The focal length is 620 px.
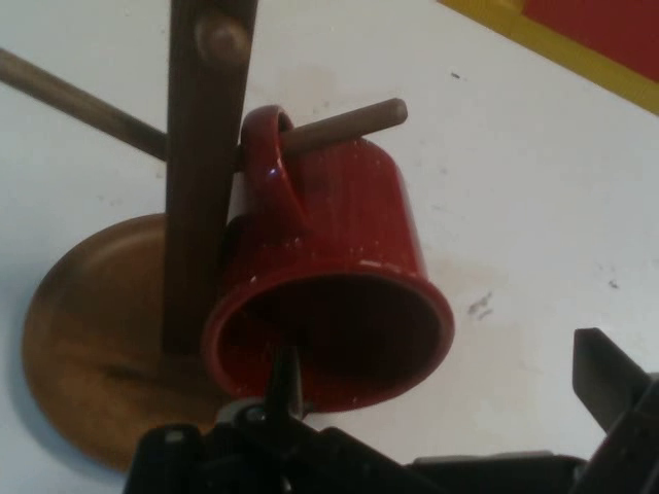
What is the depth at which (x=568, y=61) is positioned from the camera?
0.84 metres

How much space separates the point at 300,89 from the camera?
0.48 meters

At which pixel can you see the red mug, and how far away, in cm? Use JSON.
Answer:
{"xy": [340, 257], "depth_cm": 21.9}

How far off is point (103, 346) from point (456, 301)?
207 mm

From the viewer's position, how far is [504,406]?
0.35 m

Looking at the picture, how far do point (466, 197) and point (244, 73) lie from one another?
29.1cm

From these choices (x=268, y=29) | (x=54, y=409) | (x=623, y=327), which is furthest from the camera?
(x=268, y=29)

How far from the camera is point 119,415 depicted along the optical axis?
28.2 cm

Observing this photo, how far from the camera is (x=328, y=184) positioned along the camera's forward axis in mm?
245

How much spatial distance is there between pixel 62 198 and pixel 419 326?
0.23m

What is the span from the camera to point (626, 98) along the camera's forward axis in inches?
32.59

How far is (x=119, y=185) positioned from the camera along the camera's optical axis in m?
0.39

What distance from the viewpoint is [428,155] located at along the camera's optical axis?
467mm

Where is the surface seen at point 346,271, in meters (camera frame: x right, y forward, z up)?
(0.006, 0.219, -0.009)

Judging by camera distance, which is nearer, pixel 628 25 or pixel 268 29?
pixel 268 29

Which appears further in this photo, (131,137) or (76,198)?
(76,198)

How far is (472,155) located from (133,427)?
1.040 feet

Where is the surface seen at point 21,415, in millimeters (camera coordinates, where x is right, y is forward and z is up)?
(-143, 290, -78)
